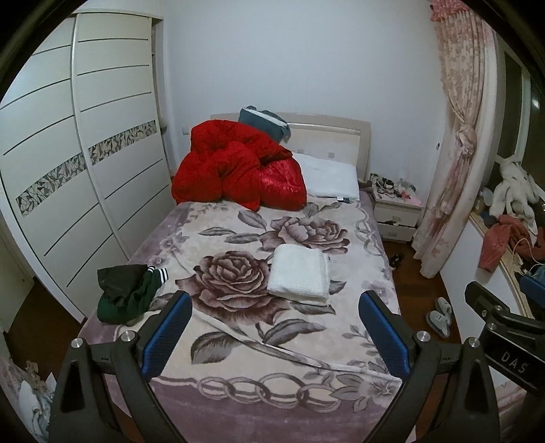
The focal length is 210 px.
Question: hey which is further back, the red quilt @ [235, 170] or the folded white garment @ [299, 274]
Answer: The farther one is the red quilt.

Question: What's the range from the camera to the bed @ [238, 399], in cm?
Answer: It's about 52.3 centimeters away.

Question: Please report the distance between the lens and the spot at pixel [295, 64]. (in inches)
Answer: Its depth is about 54.8 inches.

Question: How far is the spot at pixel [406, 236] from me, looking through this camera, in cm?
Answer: Around 180.8 centimeters.

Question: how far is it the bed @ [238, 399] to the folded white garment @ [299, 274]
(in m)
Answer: Around 0.583 meters, point to point.

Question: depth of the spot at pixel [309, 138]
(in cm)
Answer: It's 173.0 centimeters away.

